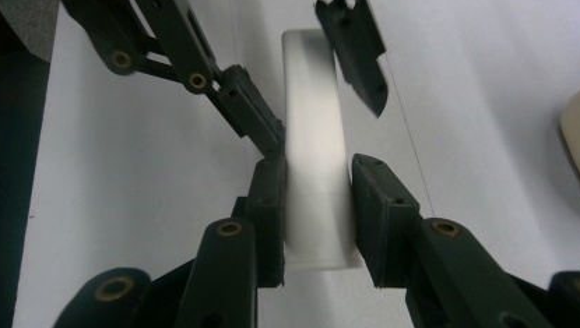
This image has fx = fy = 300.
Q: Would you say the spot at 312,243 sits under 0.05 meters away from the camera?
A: no
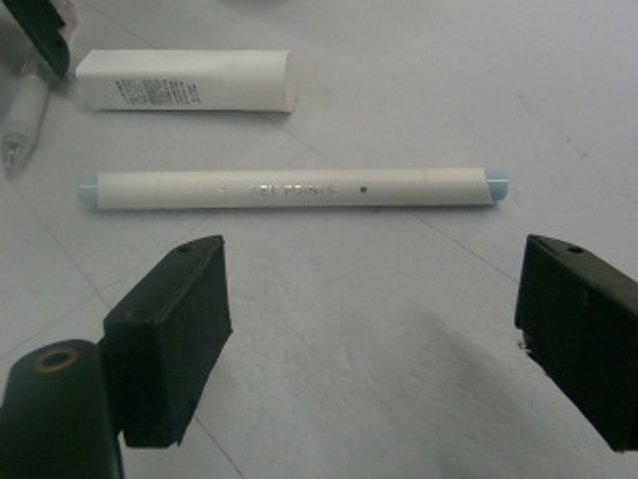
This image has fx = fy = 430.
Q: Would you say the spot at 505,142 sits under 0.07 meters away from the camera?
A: no
